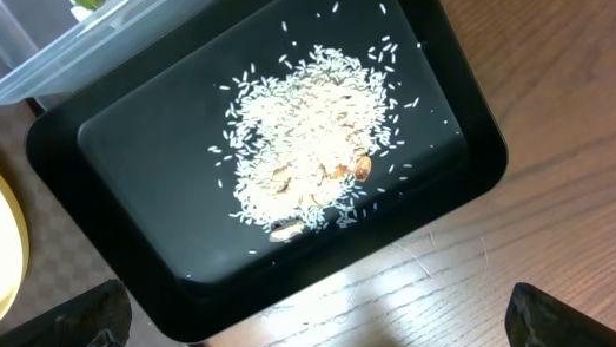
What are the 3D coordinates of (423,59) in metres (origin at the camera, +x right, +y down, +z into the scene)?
(0.080, -0.079, 0.263)

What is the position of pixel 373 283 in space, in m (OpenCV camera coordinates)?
(0.054, 0.090, 0.309)

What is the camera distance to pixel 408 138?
277mm

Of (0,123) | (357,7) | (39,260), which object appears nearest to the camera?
(357,7)

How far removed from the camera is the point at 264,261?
30.3cm

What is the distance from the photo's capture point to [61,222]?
11.64 inches

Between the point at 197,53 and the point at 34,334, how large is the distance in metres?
0.23

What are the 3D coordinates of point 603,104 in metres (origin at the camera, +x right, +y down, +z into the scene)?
(0.215, -0.050, 0.272)

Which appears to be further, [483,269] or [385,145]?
[483,269]

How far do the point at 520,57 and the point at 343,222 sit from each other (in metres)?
0.17

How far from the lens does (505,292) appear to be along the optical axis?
1.018 feet

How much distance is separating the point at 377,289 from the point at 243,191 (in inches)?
5.31

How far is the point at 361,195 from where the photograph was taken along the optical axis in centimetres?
28.7

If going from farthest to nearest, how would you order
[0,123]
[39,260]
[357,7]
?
[39,260], [0,123], [357,7]

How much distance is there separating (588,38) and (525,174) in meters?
0.10

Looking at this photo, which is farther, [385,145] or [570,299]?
[570,299]

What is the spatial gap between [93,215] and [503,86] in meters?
0.30

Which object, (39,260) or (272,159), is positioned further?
(39,260)

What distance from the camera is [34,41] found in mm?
264

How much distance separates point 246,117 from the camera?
0.27 m

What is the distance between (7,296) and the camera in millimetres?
307

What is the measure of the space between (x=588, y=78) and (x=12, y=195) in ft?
1.40

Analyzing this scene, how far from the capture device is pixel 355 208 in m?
0.29
